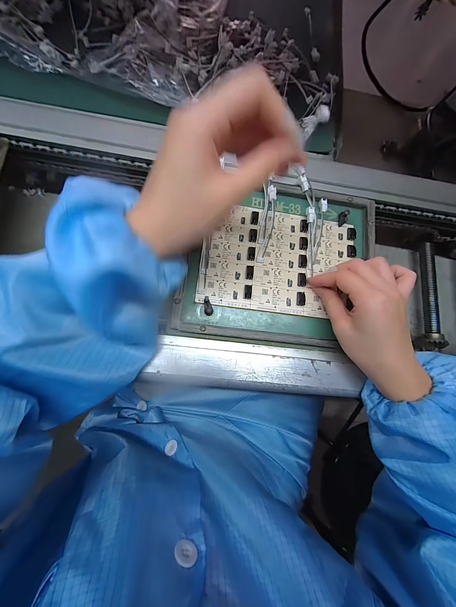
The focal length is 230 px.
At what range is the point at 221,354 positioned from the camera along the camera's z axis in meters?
0.25

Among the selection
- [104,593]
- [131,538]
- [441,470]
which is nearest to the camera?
[104,593]

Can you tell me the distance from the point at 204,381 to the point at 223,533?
147mm

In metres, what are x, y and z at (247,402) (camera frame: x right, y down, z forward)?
(0.037, 0.188, 0.440)

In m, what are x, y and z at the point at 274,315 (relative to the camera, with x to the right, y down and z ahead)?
(0.055, 0.015, 0.277)

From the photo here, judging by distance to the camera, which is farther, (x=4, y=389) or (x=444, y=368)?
(x=444, y=368)

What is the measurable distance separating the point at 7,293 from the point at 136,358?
0.11 m

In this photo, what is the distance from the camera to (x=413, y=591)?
214mm

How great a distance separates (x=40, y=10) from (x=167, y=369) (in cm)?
46.6

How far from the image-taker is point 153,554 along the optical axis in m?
0.18

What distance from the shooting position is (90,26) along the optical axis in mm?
300

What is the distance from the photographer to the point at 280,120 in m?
0.14

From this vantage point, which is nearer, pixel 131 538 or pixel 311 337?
pixel 131 538

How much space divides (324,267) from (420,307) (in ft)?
0.80

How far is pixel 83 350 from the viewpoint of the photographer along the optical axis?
197 millimetres

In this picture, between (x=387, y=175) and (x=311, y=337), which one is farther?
(x=387, y=175)

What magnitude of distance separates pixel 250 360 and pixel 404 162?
49.7 centimetres

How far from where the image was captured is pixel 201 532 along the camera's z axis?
0.709 ft

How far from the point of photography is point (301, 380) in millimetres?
259

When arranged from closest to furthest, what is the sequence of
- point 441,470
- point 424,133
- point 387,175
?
point 441,470 < point 387,175 < point 424,133

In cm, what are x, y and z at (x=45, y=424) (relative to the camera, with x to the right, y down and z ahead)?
(-19.4, 12.9, 24.7)

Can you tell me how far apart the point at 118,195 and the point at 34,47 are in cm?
28.8

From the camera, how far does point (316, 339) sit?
0.873 feet
